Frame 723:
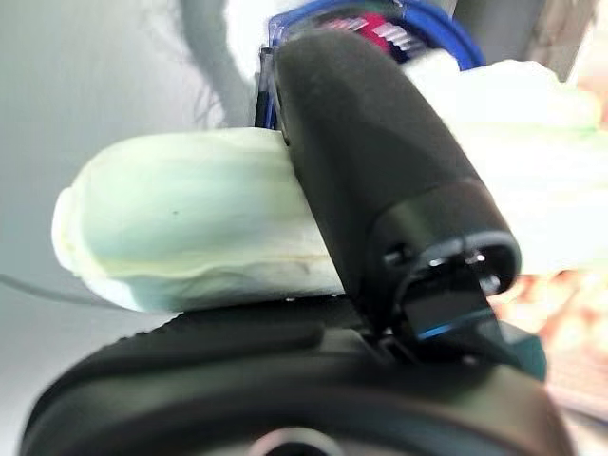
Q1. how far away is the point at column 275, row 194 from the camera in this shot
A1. 8.8 centimetres.

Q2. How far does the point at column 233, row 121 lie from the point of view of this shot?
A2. 67.5 centimetres.

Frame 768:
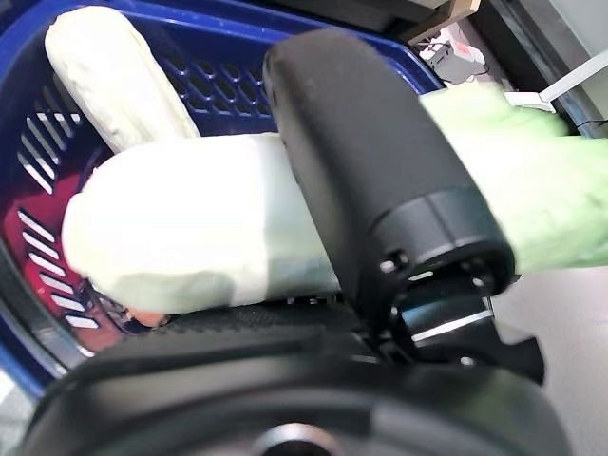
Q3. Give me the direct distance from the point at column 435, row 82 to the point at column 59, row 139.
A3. 40.0 centimetres.

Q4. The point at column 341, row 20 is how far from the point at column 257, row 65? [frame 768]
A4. 11.2 centimetres.

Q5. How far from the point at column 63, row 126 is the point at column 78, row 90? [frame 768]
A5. 4.8 centimetres.

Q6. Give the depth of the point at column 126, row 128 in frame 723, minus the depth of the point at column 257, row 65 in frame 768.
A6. 31.7 centimetres.

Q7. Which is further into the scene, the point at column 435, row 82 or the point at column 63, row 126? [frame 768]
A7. The point at column 435, row 82.

